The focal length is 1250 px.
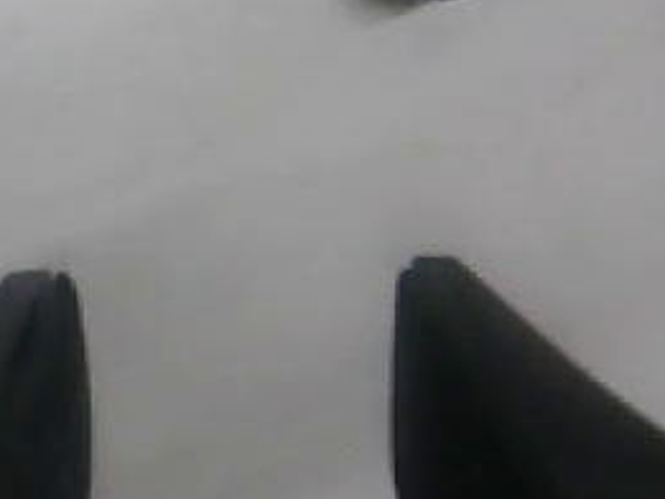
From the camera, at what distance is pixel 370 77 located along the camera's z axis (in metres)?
0.28

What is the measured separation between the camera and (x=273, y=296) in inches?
10.84

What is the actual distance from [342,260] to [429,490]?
16.9 centimetres

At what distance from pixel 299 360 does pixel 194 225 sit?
3.8cm

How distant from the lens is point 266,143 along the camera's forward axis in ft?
0.89

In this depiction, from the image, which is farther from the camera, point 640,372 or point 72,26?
point 640,372

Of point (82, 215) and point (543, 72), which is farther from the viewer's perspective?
point (543, 72)

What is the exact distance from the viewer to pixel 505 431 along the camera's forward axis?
8.8 cm

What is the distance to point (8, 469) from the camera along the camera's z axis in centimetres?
8.8

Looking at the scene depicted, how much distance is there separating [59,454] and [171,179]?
160 mm

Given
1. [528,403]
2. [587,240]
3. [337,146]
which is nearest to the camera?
[528,403]

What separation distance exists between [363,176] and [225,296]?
0.04 metres

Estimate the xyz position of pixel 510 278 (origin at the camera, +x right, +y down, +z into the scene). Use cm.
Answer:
(4.1, 0.6, 29.5)

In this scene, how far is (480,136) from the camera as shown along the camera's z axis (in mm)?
287

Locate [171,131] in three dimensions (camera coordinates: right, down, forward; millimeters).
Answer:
(-34, -25, 262)

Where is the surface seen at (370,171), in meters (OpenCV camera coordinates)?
(0.008, -0.017, 0.279)

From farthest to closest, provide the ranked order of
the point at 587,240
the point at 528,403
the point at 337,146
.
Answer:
1. the point at 587,240
2. the point at 337,146
3. the point at 528,403

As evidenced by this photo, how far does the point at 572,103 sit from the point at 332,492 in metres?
0.10

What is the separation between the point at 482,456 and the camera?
3.64 inches

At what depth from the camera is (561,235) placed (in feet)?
0.98

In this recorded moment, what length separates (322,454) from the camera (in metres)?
0.28

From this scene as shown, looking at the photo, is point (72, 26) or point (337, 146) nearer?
point (72, 26)

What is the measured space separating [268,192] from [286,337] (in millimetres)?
32
